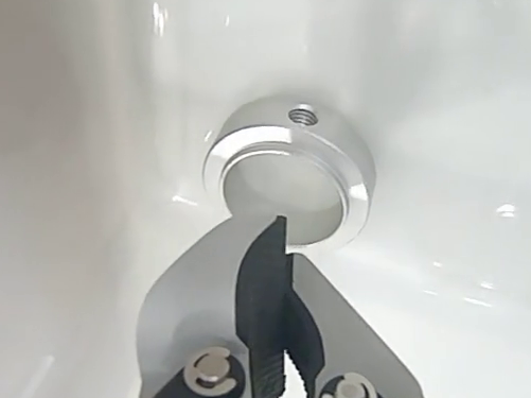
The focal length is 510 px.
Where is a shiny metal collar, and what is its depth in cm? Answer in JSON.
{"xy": [290, 168], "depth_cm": 13.9}
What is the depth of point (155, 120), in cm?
15.6
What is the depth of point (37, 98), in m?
0.126
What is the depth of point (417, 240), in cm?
16.3
